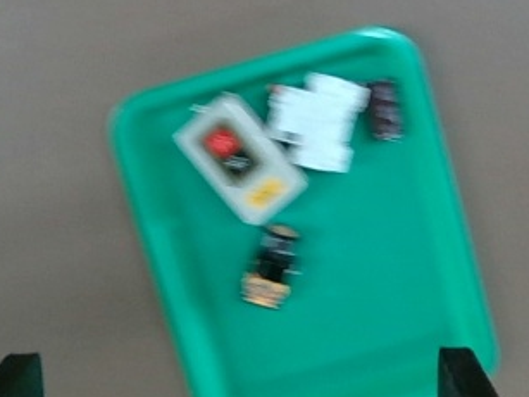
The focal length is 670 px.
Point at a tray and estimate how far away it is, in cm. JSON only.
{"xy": [386, 289], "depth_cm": 59.8}
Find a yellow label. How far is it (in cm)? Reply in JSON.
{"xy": [271, 189], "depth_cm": 53.9}
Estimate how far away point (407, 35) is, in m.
0.575
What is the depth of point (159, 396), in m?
0.610
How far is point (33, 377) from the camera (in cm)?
14.6
